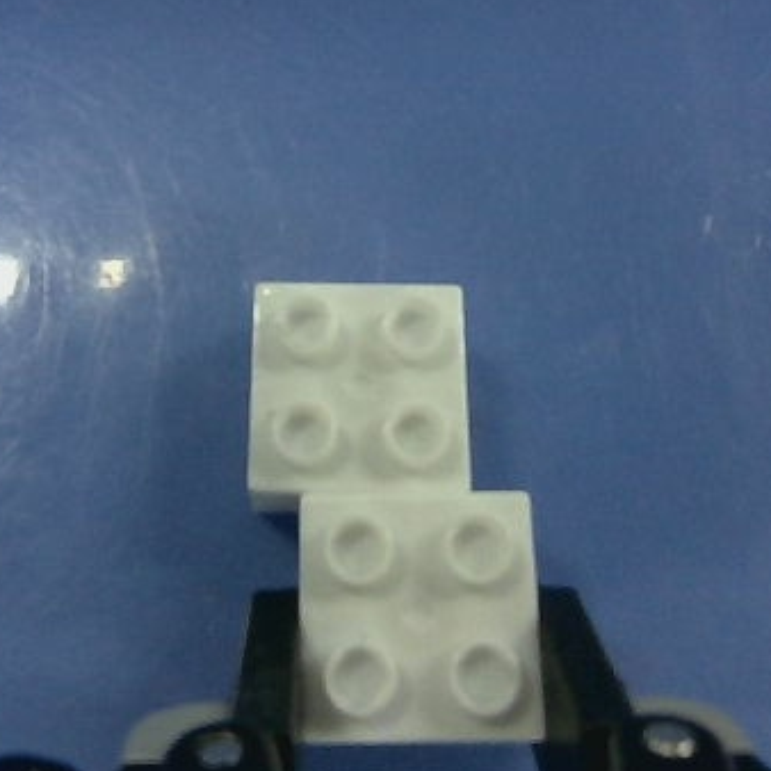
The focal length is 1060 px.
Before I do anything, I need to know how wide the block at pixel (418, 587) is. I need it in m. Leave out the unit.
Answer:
0.031
